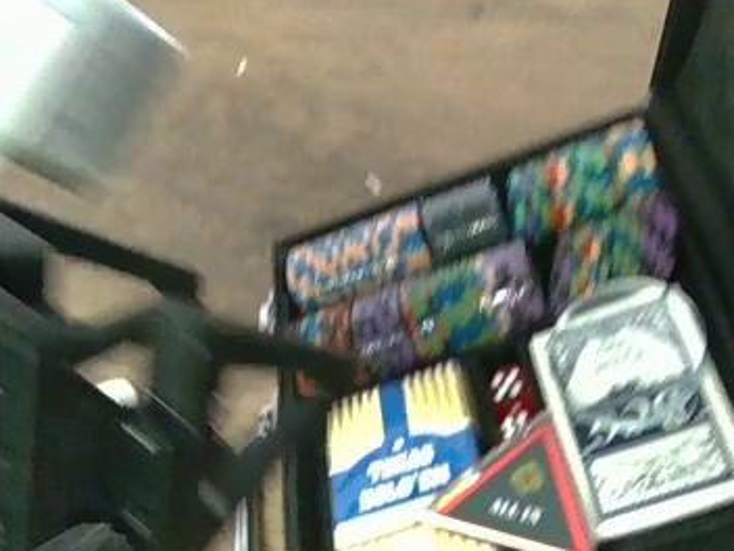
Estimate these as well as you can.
Q1. Let me know the depth of the surface at (105, 518). Tell me briefly.
A1. 7.4 inches, roughly.

Q2. farther from camera: the surface at (388, 408) than the surface at (261, 63)?
A2. no

Q3. how much behind the surface at (378, 209) is the surface at (382, 142)
Tell me briefly.
A3. Roughly 3.1 inches.

Q4. Taking 6 inches as the threshold, is the surface at (545, 343) beyond it from the camera?
A4. yes

Q5. distance from camera to the surface at (453, 30)? Answer in a sentence.
A5. That's 20.6 inches.

Q6. The surface at (453, 30) and the surface at (378, 209): distance? Answer in a sentence.
A6. It comes to 6.8 inches.

